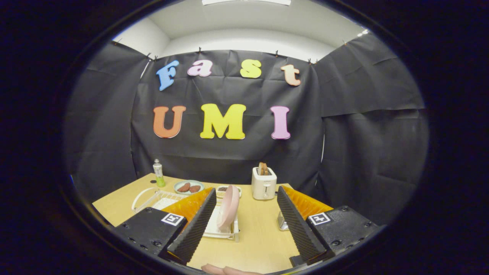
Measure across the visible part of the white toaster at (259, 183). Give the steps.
Physical size ≈ 12.9 cm
Edges: (251, 183), (276, 183)
Size in pixels = 276 - 251 = 25 px
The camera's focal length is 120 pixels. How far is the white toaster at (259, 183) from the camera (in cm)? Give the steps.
Distance from the camera = focal length × physical size / size in pixels = 120 × 12.9 / 25 = 61.9 cm
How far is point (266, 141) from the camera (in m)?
0.922
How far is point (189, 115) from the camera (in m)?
0.854
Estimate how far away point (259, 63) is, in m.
0.915
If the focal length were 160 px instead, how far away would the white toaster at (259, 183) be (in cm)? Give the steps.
Distance from the camera = focal length × physical size / size in pixels = 160 × 12.9 / 25 = 82.6 cm
